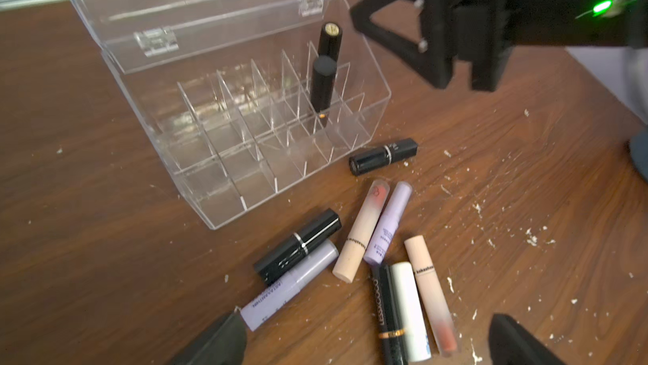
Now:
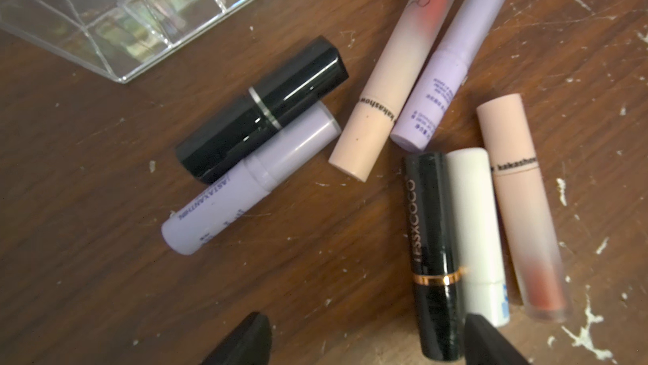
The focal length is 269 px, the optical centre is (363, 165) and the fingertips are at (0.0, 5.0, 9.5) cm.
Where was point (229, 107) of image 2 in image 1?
[284, 242]
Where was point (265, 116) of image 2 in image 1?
[302, 247]
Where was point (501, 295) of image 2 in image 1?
[425, 341]
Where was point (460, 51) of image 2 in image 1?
[393, 215]
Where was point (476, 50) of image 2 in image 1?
[401, 214]
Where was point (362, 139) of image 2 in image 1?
[350, 259]
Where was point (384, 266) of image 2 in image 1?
[362, 334]
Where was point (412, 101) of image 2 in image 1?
[373, 239]
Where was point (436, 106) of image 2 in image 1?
[385, 241]
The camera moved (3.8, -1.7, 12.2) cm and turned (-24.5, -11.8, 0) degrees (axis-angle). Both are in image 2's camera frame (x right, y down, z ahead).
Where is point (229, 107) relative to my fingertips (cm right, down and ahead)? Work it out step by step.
In image 1: (284, 242)
Lens distortion: small
Without the rotation = (284, 242) rotated by (24.5, 11.8, 0) degrees = (344, 124)
Shift in x = 344 − 229 = 115 px
Pixels from centre = 344 − 363 = -19 px
Depth = (focal length × move right − pixels from centre × move ahead) / shift = (269 × 3.8 − (-19) × 12.2) / 115 = (1022.2 − (-231.8)) / 115 = 1254 / 115 = 10.9 cm
Right of the camera ≈ -5.4 cm
Down from the camera ≈ -2.2 cm
Offset = (right, down, depth) − fingertips = (-5.4, -2.2, 10.9) − (0.0, 5.0, 9.5) = (-5.4, -7.2, 1.4) cm
Between the fingers? no
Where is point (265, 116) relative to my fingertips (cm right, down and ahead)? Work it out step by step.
In image 1: (302, 247)
Lens distortion: small
Without the rotation = (302, 247) rotated by (24.5, 11.8, 0) degrees = (360, 128)
Shift in x = 360 − 265 = 95 px
Pixels from centre = 360 − 363 = -3 px
Depth = (focal length × move right − pixels from centre × move ahead) / shift = (269 × 3.8 − (-3) × 12.2) / 95 = (1022.2 − (-36.6)) / 95 = 1058.8 / 95 = 11.1 cm
Right of the camera ≈ -4.0 cm
Down from the camera ≈ -1.9 cm
Offset = (right, down, depth) − fingertips = (-4.0, -1.9, 11.1) − (0.0, 5.0, 9.5) = (-4.0, -6.9, 1.6) cm
Between the fingers? no
